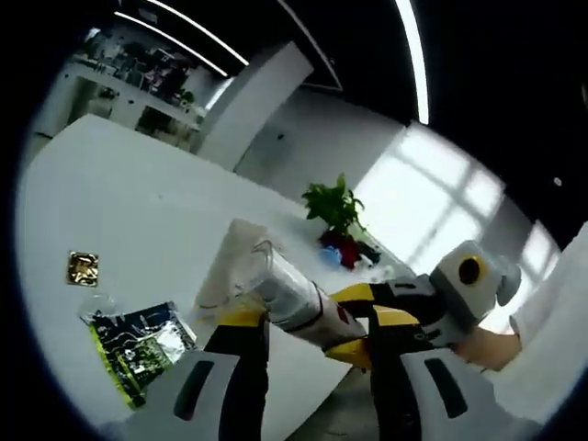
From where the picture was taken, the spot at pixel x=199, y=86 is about 145 in away.
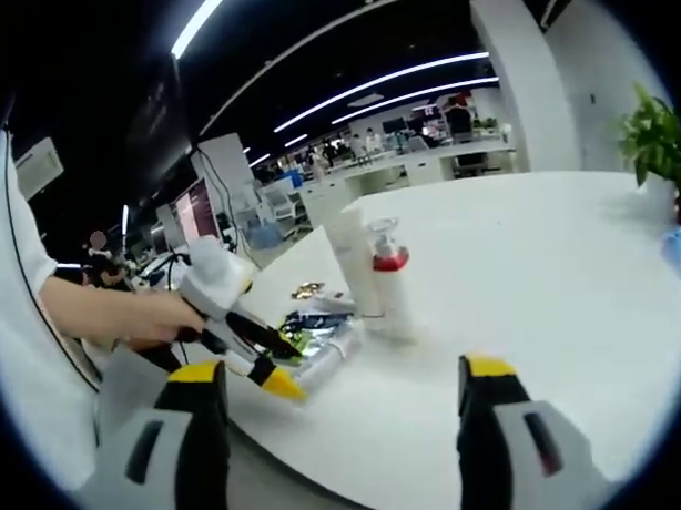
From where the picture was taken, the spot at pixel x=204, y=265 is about 8 in away.
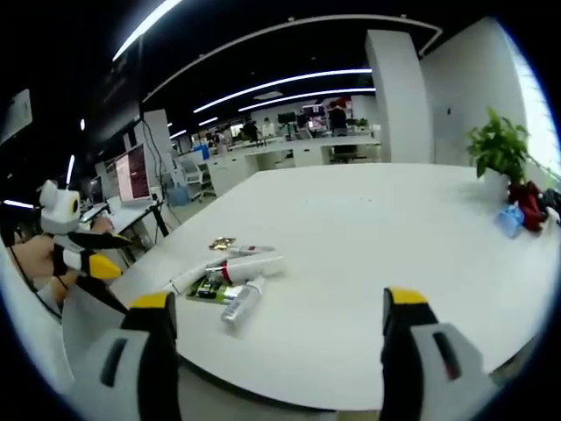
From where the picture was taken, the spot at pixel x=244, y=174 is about 111 in away.
